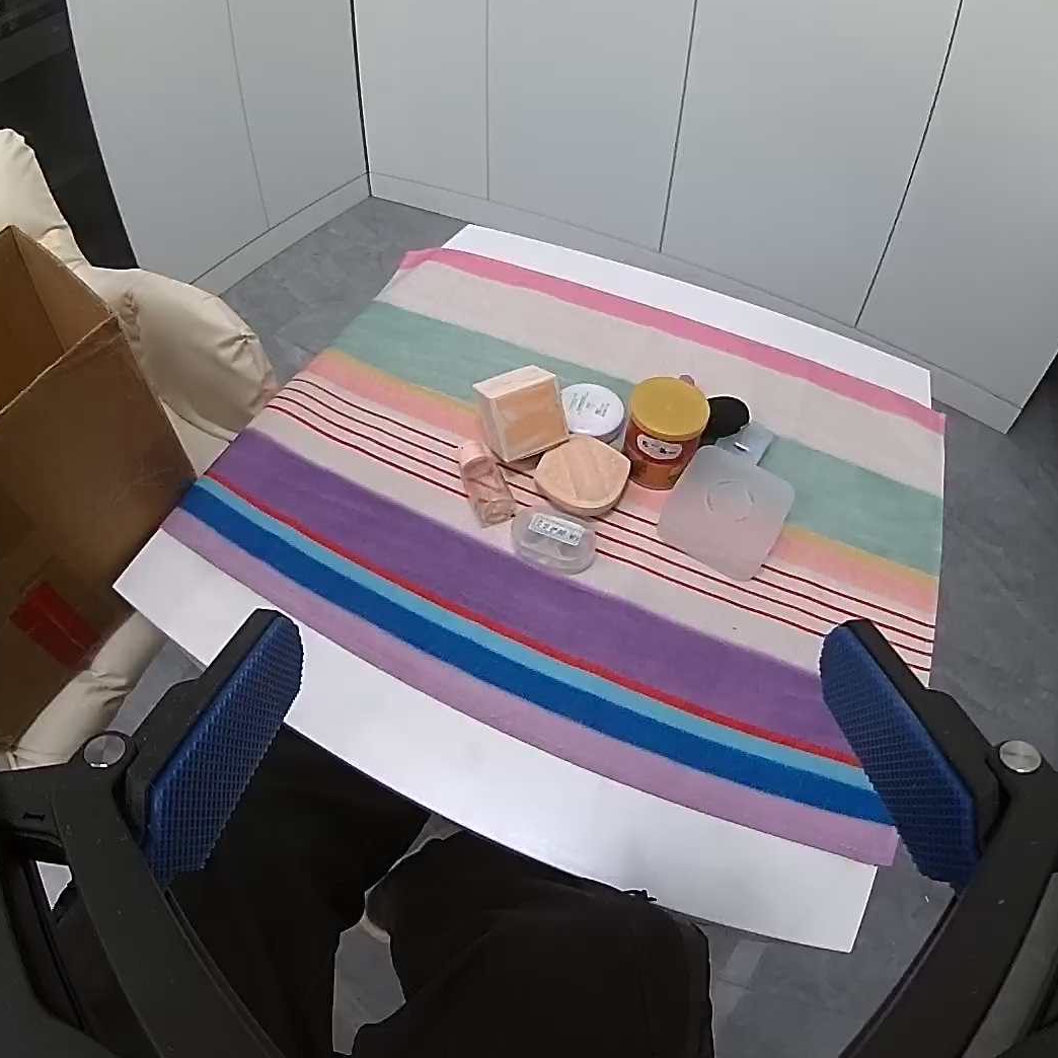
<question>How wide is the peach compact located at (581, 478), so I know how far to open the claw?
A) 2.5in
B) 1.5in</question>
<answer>A) 2.5in</answer>
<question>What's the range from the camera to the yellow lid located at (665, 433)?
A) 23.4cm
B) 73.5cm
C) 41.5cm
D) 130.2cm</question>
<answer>C) 41.5cm</answer>
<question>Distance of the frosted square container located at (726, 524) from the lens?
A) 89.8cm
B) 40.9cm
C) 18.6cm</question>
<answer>B) 40.9cm</answer>
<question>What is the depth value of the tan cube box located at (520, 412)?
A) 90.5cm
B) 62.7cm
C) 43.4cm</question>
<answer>C) 43.4cm</answer>
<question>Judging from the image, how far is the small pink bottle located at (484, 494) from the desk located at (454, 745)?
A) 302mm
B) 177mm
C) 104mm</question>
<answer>B) 177mm</answer>
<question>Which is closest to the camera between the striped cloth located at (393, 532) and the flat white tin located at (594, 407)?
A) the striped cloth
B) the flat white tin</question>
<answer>A) the striped cloth</answer>
